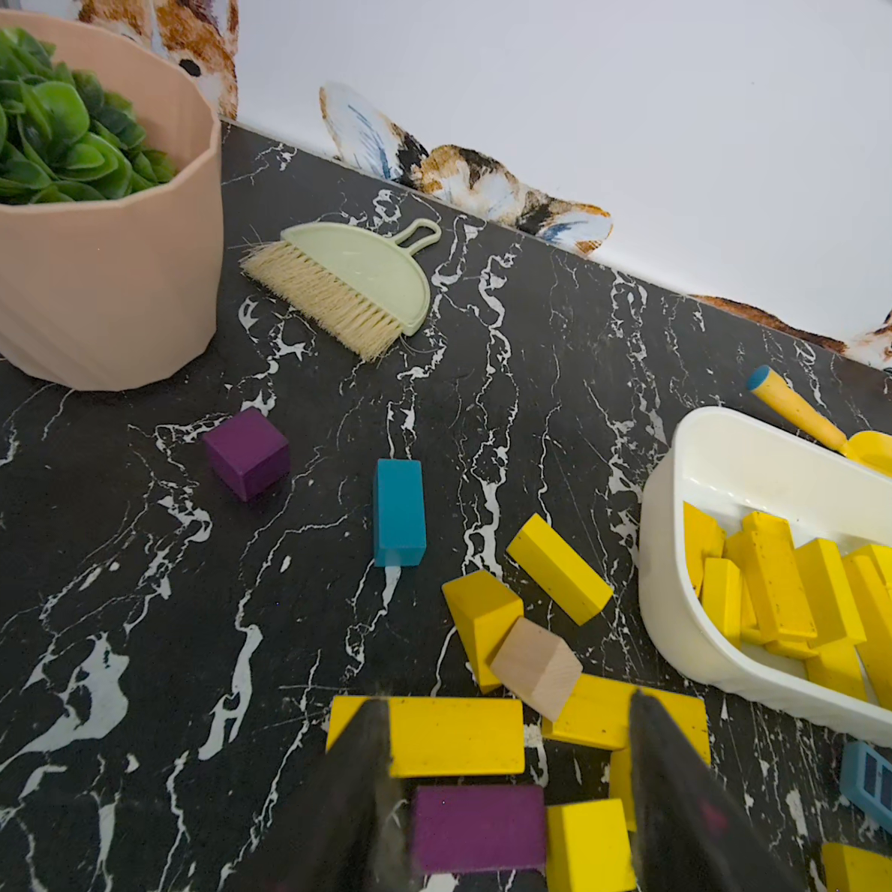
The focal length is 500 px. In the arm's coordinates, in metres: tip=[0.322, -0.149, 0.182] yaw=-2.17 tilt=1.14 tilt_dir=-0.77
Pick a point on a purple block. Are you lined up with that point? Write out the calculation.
Purple block: at (481, 827)
Spot straight below the gripper: (378, 790)
Gap right in the picture ≈ 0.042 m
Gap up in the picture ≈ -0.012 m
Picture right, in the arm's axes = (cos(yaw), sin(yaw)) = (cos(-2.17), sin(-2.17)) = (-0.564, -0.826)
Picture up, in the arm's axes = (-sin(yaw), cos(yaw)) = (0.826, -0.564)
Move = gap right × picture right + gap up × picture up = 0.042 × (-0.564, -0.826) + (-0.012) × (0.826, -0.564) = (-0.034, -0.028) m
New position = tip + move = (0.322, -0.149) + (-0.034, -0.028) = (0.288, -0.177) m
Length of the move = √((-0.034)² + (-0.028)²) = 0.044 m
Lined up (within 0.02 m)? 0.044 ≥ 0.02, so no
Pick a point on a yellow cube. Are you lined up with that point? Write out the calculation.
Yellow cube: at (591, 864)
Spot straight below the gripper: (378, 790)
Gap right in the picture ≈ 0.086 m
Gap up in the picture ≈ -0.023 m
Picture right, in the arm's axes = (cos(yaw), sin(yaw)) = (cos(-2.17), sin(-2.17)) = (-0.564, -0.826)
Picture up, in the arm's axes = (-sin(yaw), cos(yaw)) = (0.826, -0.564)
Move = gap right × picture right + gap up × picture up = 0.086 × (-0.564, -0.826) + (-0.023) × (0.826, -0.564) = (-0.068, -0.058) m
New position = tip + move = (0.322, -0.149) + (-0.068, -0.058) = (0.254, -0.207) m
Length of the move = √((-0.068)² + (-0.058)²) = 0.089 m
Lined up (within 0.02 m)? 0.089 ≥ 0.02, so no
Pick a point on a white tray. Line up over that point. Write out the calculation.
White tray: at (736, 467)
Spot straight below the gripper: (378, 790)
Gap right in the picture ≈ 0.218 m
Gap up in the picture ≈ 0.185 m
Picture right, in the arm's axes = (cos(yaw), sin(yaw)) = (cos(-2.17), sin(-2.17)) = (-0.564, -0.826)
Picture up, in the arm's axes = (-sin(yaw), cos(yaw)) = (0.826, -0.564)
Move = gap right × picture right + gap up × picture up = 0.218 × (-0.564, -0.826) + 0.185 × (0.826, -0.564) = (0.030, -0.284) m
New position = tip + move = (0.322, -0.149) + (0.030, -0.284) = (0.352, -0.433) m
Length of the move = √(0.030² + (-0.284)²) = 0.286 m
Lined up to begin with (within 0.02 m)? 0.286 ≥ 0.02, so no
